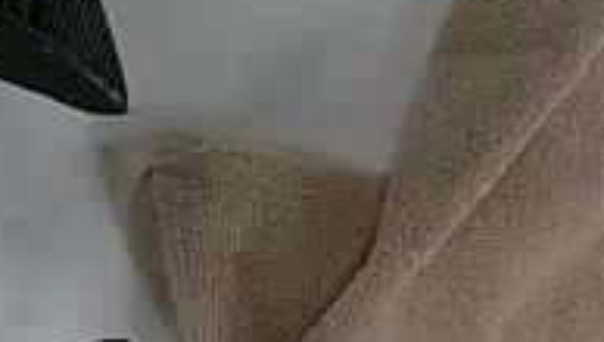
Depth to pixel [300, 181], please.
Roughly 25.1 cm from the viewpoint.

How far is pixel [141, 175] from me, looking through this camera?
I'd estimate 24.6 cm.

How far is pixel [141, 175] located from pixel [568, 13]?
~17.1 cm

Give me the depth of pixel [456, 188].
It's 24.9 cm away.

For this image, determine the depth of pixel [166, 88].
I'd estimate 24.8 cm.

